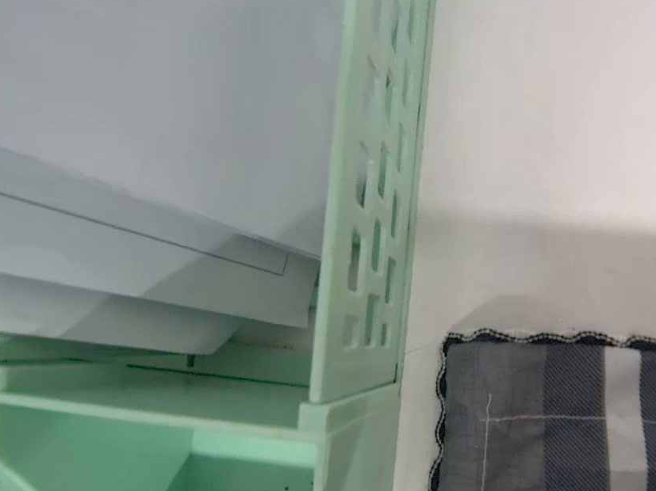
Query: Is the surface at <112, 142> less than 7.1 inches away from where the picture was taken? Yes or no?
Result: yes
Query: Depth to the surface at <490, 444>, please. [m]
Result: ~0.183 meters
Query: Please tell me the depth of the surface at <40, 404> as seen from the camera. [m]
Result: ~0.139 meters
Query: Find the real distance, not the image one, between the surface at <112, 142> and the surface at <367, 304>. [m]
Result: ~0.070 meters
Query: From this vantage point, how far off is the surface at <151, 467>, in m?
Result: ~0.196 meters
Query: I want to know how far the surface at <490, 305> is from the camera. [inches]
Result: ~7.5 inches
